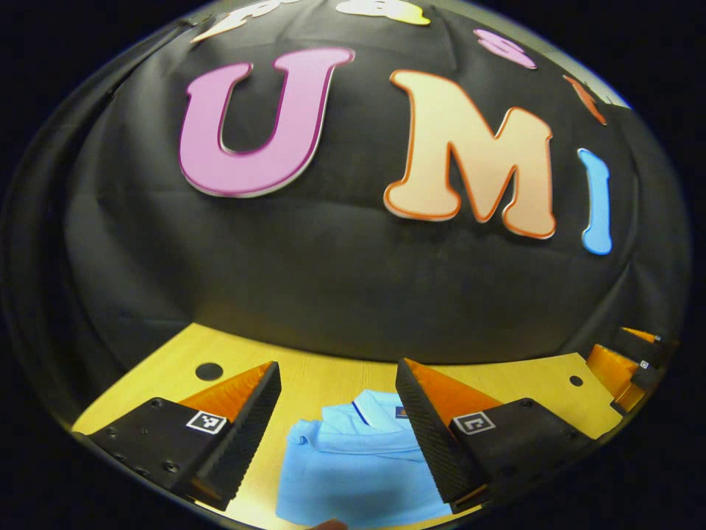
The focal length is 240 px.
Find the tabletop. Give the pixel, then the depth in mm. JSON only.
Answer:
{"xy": [327, 379], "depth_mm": 363}

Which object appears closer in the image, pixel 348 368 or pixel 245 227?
pixel 245 227

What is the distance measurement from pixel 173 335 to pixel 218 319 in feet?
0.54

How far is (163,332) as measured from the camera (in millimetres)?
404

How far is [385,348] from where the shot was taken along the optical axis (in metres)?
0.41

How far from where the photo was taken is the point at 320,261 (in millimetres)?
347

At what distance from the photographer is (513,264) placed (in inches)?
13.02

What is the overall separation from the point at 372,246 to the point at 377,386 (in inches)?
10.69

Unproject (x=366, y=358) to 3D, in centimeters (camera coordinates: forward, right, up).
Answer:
(42.1, 2.8, -20.6)

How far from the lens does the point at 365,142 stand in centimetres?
27.9

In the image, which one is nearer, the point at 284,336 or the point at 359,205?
the point at 359,205

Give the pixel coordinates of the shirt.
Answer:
(357, 471)

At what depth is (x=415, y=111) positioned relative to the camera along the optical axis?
258 millimetres

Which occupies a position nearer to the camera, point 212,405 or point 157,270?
point 212,405

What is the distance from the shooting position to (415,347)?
15.78 inches

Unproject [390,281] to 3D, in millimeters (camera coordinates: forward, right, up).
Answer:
(354, 57, -29)

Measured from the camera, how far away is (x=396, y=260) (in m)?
0.34

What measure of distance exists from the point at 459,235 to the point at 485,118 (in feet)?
0.74
